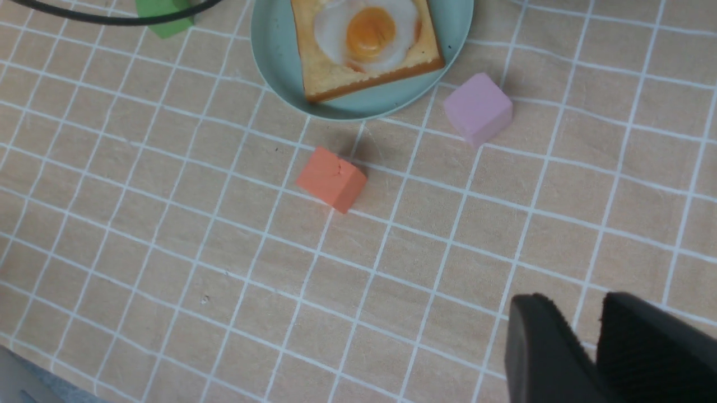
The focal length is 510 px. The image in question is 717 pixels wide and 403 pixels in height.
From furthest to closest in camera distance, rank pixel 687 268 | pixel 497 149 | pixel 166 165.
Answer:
pixel 166 165 → pixel 497 149 → pixel 687 268

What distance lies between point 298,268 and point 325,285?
0.026 meters

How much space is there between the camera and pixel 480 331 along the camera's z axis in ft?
1.174

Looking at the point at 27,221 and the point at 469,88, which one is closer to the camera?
the point at 469,88

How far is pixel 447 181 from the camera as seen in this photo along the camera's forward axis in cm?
38.7

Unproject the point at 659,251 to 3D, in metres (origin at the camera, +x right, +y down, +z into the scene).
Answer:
(0.194, 0.027, 0.341)

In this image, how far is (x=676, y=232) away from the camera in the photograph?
341 millimetres

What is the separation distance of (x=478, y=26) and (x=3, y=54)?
0.484 m

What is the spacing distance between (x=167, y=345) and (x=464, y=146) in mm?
285

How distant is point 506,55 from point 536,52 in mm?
22

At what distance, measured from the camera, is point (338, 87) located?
0.408 m

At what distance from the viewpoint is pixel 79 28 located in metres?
0.510

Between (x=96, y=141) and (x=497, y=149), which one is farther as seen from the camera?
(x=96, y=141)

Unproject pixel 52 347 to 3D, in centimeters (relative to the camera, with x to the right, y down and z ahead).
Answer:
(-27.3, 11.8, 44.0)

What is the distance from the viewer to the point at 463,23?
0.398 metres

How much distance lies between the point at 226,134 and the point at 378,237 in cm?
16.6

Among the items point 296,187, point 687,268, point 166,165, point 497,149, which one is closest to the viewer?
point 687,268

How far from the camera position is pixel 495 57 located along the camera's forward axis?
397 mm

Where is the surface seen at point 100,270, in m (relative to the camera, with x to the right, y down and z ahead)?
(-0.234, 0.052, 0.445)

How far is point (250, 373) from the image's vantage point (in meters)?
0.392

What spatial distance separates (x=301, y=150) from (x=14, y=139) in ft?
0.992

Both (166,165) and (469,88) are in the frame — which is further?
(166,165)

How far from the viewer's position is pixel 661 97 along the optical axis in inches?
14.26
